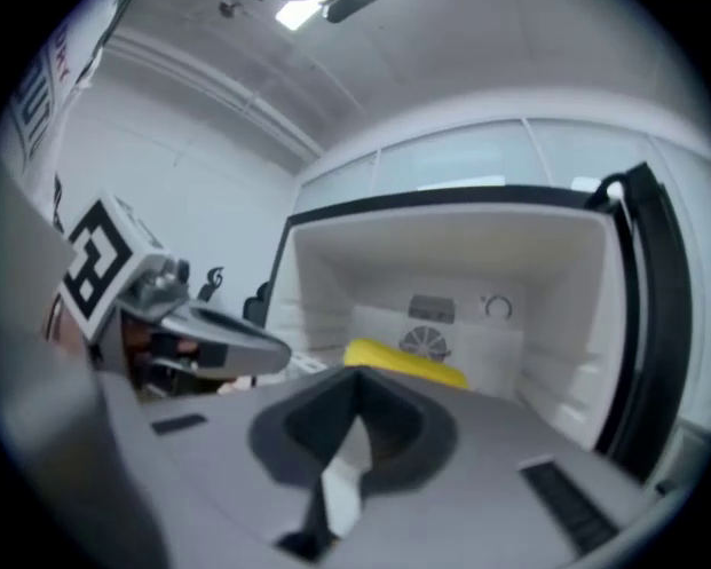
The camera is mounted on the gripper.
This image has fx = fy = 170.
Q: Distance from camera to the corn at (408, 364): does it exceed 11 in?
A: no
Q: depth from camera for the point at (298, 132)
I need it in inches. Number only.
A: 58.1
Q: What is the distance between the camera and the point at (424, 132) (inches)? Number only.
A: 38.2
